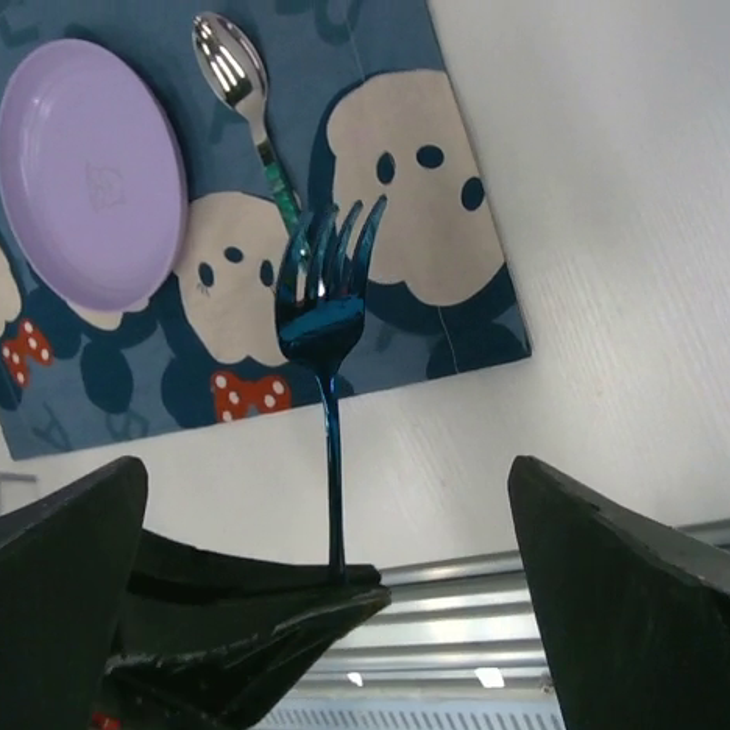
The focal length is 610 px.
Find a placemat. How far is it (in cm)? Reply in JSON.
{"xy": [364, 116], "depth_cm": 36.9}
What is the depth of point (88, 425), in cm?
59.7
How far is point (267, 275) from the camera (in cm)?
43.9
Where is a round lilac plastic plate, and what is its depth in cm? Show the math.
Pixel: (86, 148)
Edge pixels: (46, 44), (133, 306)
Span in the image = √((133 - 46)² + (306 - 44)²) = 276 px
Actual span ≈ 20.0 cm
Depth = focal length × actual span / span in the image = 610 × 20.0 / 276 = 44.2 cm
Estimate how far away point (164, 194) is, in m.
0.457
